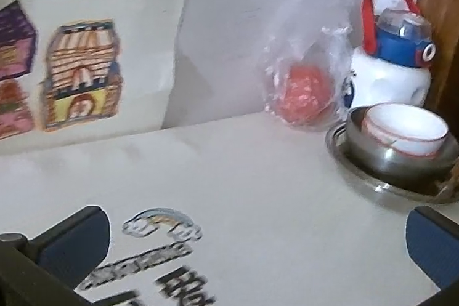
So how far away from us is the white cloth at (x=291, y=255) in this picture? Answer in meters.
0.346m.
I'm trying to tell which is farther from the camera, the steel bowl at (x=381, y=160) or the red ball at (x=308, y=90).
The red ball.
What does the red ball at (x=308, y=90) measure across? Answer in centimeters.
5.8cm.
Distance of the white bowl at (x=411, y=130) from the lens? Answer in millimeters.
451mm.
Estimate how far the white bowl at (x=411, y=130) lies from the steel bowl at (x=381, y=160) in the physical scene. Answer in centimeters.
5.3cm.
